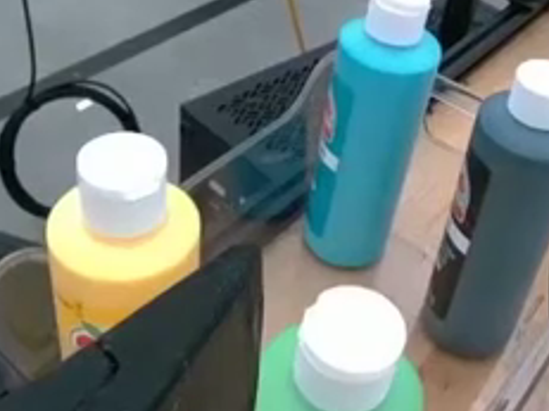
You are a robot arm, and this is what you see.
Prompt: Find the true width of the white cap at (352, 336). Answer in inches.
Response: The white cap at (352, 336) is roughly 1.0 in across.

